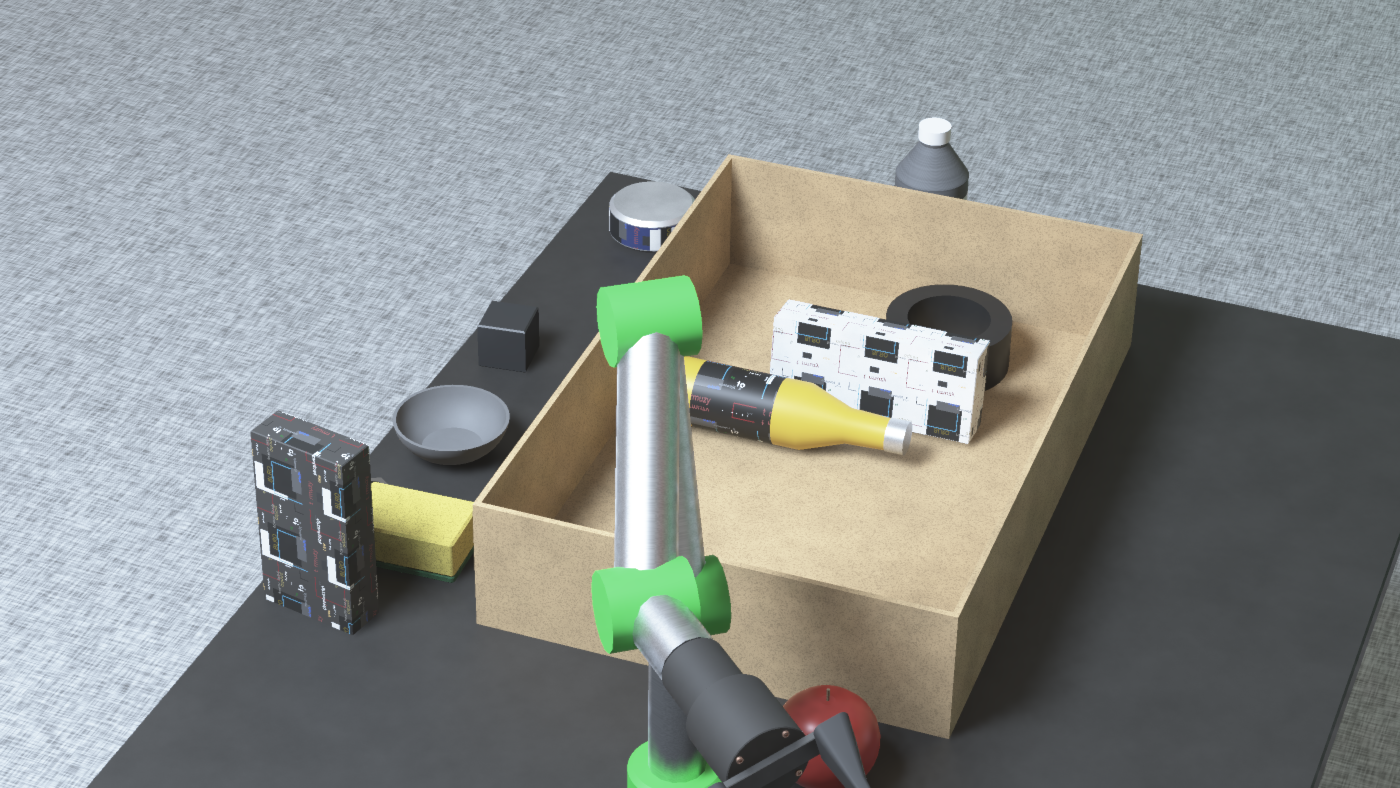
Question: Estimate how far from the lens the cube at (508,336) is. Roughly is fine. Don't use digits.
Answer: Two hundred seventy-seven centimetres.

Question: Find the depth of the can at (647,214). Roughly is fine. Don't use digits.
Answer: Two hundred ninety-six centimetres.

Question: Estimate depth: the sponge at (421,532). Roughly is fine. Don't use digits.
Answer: Two hundred fifty-two centimetres.

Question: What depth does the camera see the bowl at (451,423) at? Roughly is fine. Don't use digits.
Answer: Two hundred seventy-one centimetres.

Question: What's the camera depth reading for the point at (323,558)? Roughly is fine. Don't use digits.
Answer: Two hundred forty-five centimetres.

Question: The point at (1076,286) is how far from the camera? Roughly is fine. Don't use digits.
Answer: Two hundred eighty-three centimetres.

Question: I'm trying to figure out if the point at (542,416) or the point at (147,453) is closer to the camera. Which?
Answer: The point at (542,416).

